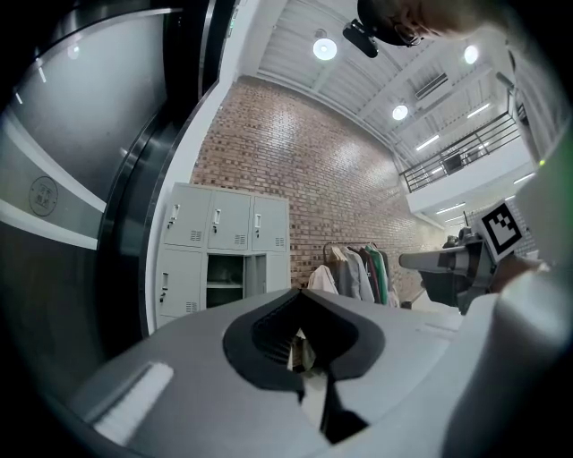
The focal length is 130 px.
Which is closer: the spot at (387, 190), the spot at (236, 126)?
The spot at (236, 126).
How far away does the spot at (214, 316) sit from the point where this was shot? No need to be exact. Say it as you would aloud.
Six centimetres.
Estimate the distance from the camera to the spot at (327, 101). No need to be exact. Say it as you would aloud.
Two hundred eighty-one centimetres.
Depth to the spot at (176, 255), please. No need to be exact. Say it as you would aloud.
Sixty-seven centimetres.
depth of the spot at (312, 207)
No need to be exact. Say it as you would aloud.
One hundred sixty-four centimetres.
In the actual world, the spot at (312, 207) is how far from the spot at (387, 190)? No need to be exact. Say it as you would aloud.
Two hundred twenty-four centimetres.
